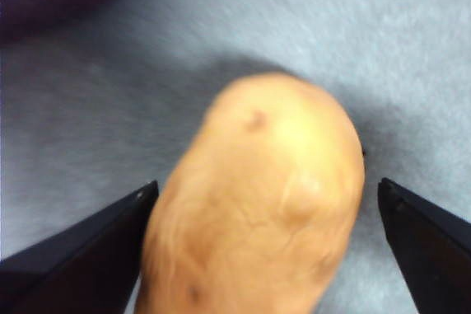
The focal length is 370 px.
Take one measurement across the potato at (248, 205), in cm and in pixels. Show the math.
Real span ≈ 5.4 cm
Opposite edges: (167, 179), (348, 238)
Apparent span = sqrt((348 - 167)^2 + (238 - 179)^2) = 190 px
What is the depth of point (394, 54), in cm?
14.6
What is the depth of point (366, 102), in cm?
14.8
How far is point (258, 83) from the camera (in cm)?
11.7
